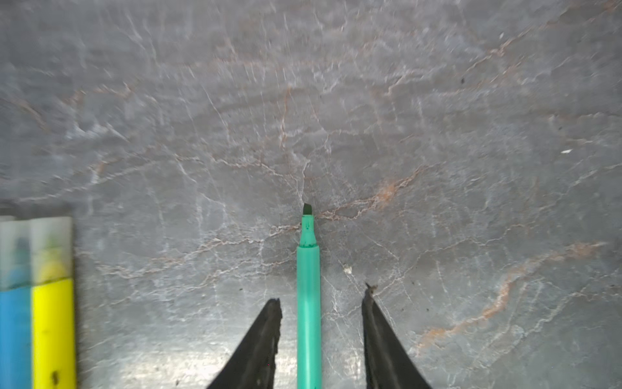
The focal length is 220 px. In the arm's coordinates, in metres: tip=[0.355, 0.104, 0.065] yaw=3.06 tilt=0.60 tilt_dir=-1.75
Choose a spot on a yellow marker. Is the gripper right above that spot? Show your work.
Yellow marker: at (59, 322)
Spot straight below the gripper: (311, 283)
Error right in the picture ≈ -0.145 m
Error up in the picture ≈ -0.017 m
Picture right, in the arm's axes = (cos(yaw), sin(yaw)) = (cos(3.06), sin(3.06)) = (-0.997, 0.082)
Picture up, in the arm's axes = (-sin(yaw), cos(yaw)) = (-0.082, -0.997)
Move = error right · picture right + error up · picture up = -0.145 · (-0.997, 0.082) + (-0.017) · (-0.082, -0.997) = (0.146, 0.005) m
Goal = tip + move = (0.355, 0.104) + (0.146, 0.005) = (0.501, 0.109) m
Length of the move = √(0.146² + 0.005²) = 0.146 m
Lined up (within 0.02 m)? 0.146 ≥ 0.02, so no
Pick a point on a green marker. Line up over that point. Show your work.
Green marker: at (309, 312)
Spot straight below the gripper: (311, 283)
Error right in the picture ≈ -0.002 m
Error up in the picture ≈ -0.016 m
Picture right, in the arm's axes = (cos(yaw), sin(yaw)) = (cos(3.06), sin(3.06)) = (-0.997, 0.082)
Picture up, in the arm's axes = (-sin(yaw), cos(yaw)) = (-0.082, -0.997)
Move = error right · picture right + error up · picture up = -0.002 · (-0.997, 0.082) + (-0.016) · (-0.082, -0.997) = (0.003, 0.016) m
Goal = tip + move = (0.355, 0.104) + (0.003, 0.016) = (0.358, 0.120) m
Length of the move = √(0.003² + 0.016²) = 0.016 m
Lined up to begin with (within 0.02 m)? 0.016 < 0.02, so yes
